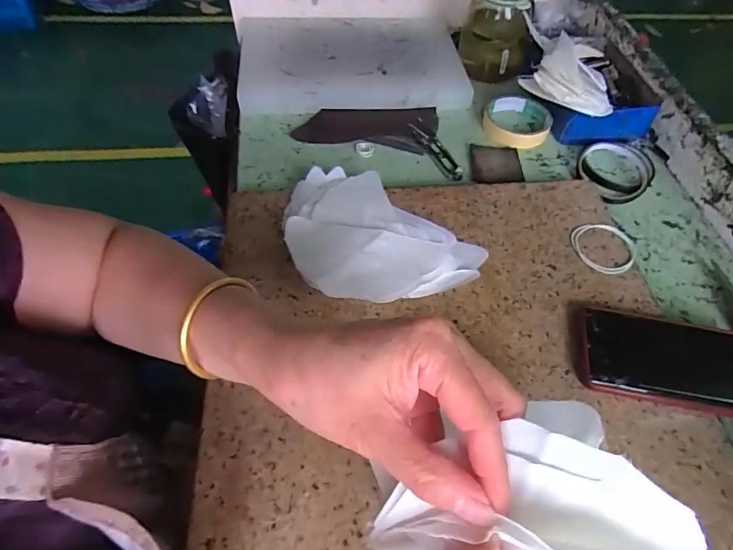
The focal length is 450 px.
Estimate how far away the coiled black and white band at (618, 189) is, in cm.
53.9
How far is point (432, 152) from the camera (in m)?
0.55
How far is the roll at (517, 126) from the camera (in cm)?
58.0
